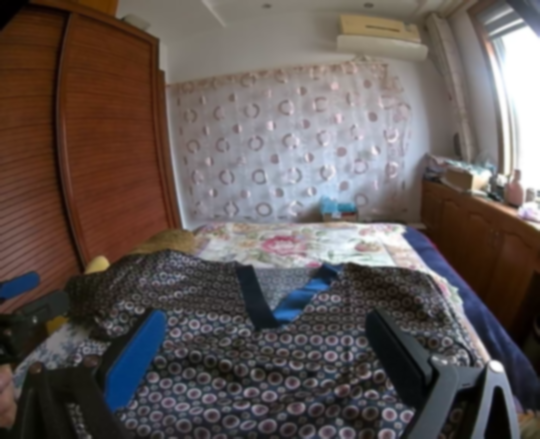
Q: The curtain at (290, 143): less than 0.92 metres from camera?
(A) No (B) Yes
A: (A) No
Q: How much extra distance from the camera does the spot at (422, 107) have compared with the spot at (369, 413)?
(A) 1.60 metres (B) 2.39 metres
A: (A) 1.60 metres
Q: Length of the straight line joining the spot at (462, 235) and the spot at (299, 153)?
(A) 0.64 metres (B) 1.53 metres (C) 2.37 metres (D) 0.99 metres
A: (B) 1.53 metres
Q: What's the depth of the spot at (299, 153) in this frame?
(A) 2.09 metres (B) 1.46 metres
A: (A) 2.09 metres
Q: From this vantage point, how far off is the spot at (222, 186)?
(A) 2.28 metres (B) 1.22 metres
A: (A) 2.28 metres
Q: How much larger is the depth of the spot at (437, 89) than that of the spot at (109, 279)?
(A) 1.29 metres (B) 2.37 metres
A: (A) 1.29 metres
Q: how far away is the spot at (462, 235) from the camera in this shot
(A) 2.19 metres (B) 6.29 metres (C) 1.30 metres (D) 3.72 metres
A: (C) 1.30 metres
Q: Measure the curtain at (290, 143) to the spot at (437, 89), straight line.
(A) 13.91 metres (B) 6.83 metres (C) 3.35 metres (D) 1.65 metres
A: (D) 1.65 metres
